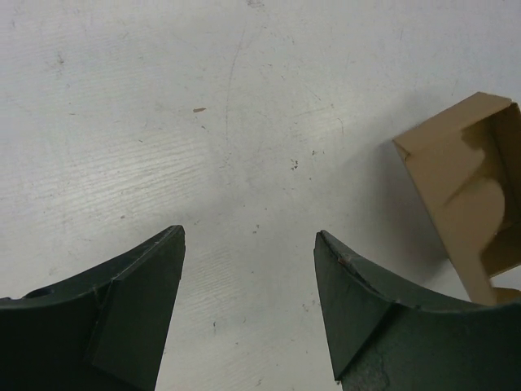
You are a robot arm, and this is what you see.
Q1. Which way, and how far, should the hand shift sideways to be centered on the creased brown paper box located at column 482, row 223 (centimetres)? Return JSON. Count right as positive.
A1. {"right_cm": 26.8}

